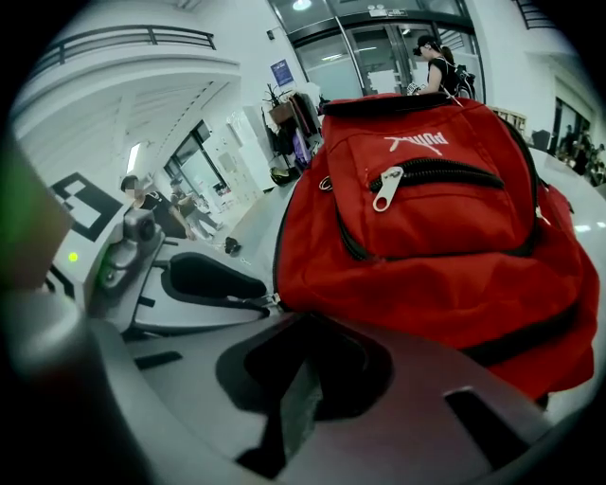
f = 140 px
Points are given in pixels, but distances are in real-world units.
The distance separating point (x=208, y=185) and point (x=418, y=128) is roughly 485.6 centimetres.
From the viewpoint of this photo, point (x=331, y=160) is 17.2 centimetres away.
In this photo, of the backpack @ (x=436, y=238) and point (x=418, y=128), the more distant one is point (x=418, y=128).
Seen from the camera, point (x=279, y=129) lies at a depth of 190.6 centimetres.
Out of point (x=208, y=309) and point (x=307, y=153), closest to the camera is point (x=208, y=309).
